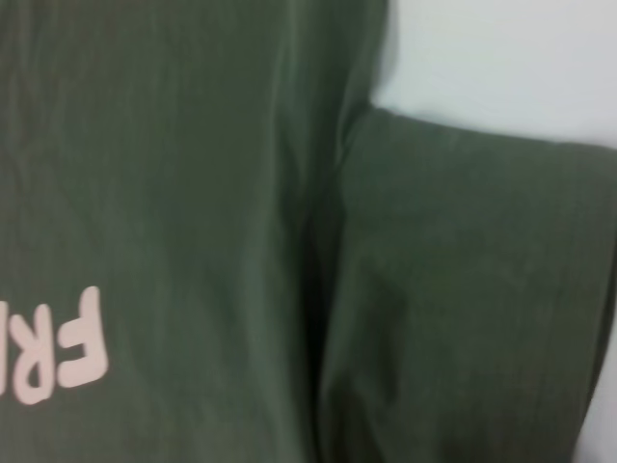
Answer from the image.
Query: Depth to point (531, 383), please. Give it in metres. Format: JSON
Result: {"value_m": 0.188}
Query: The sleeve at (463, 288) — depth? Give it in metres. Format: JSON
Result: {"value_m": 0.204}
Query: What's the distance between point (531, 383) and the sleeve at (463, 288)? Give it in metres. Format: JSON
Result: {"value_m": 0.037}
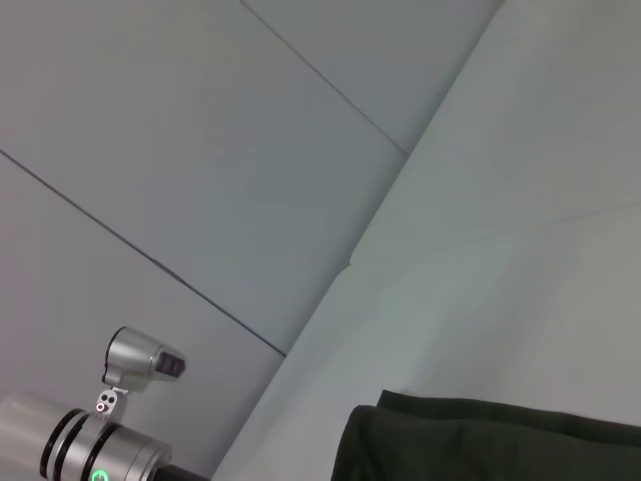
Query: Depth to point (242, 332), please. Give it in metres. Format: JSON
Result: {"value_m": 0.841}
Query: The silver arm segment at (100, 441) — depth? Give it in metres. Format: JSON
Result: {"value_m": 0.454}
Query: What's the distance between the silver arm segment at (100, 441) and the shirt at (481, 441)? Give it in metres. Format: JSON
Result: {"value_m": 0.275}
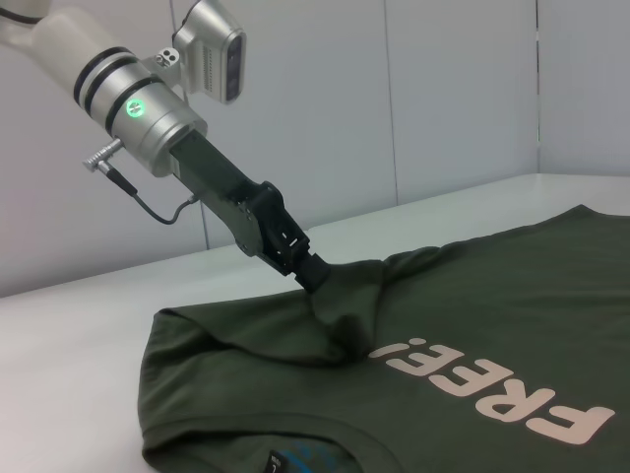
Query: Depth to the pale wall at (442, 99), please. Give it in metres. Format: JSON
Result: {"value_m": 1.142}
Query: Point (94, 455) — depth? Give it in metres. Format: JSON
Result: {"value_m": 0.366}
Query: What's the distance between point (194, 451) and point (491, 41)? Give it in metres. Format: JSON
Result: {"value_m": 1.055}
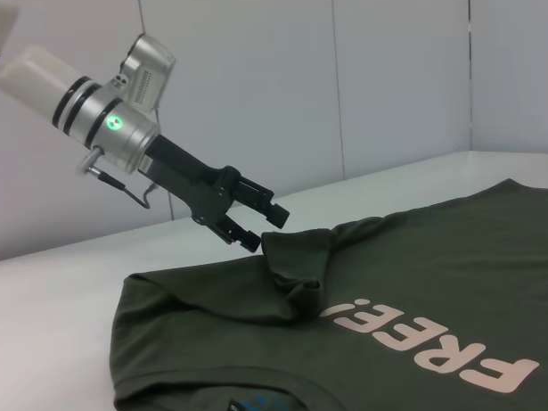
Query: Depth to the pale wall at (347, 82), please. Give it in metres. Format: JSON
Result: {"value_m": 1.098}
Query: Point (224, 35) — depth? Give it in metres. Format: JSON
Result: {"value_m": 0.942}
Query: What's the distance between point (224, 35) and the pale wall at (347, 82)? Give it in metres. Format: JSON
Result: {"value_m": 0.284}
